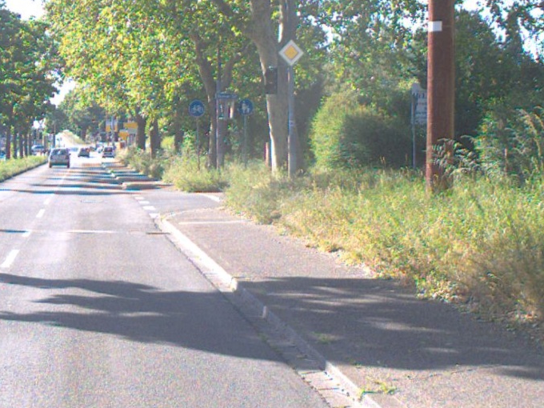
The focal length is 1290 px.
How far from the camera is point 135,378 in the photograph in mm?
8508

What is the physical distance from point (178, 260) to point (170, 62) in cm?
3776

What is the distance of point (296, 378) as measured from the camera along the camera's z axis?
8776 millimetres

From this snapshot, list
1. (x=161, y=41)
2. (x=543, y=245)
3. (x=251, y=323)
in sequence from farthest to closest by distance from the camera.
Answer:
(x=161, y=41)
(x=251, y=323)
(x=543, y=245)

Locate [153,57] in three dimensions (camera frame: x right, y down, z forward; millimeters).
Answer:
(-5010, -5900, 54302)

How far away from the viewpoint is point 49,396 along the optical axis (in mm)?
7942

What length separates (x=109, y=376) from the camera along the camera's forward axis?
8.68m

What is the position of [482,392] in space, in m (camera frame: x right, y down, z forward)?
(1.23, 1.06, 7.92)

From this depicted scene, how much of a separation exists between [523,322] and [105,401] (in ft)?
13.5

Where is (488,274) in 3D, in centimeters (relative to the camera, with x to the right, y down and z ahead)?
(193, 60, 1202)

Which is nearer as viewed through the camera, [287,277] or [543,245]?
[543,245]

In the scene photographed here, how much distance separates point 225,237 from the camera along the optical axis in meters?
20.6

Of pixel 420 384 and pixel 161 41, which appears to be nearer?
pixel 420 384

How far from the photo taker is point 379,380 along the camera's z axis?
27.4 ft

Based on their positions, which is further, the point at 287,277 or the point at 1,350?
the point at 287,277

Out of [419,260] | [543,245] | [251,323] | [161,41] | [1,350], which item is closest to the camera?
[1,350]

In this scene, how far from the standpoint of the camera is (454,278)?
1280cm

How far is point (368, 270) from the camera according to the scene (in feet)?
49.7

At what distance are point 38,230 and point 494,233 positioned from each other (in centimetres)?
1254

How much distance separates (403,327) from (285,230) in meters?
11.2

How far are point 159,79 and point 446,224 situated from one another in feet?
164

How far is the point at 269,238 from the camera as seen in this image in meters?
20.2

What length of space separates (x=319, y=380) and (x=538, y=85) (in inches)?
878
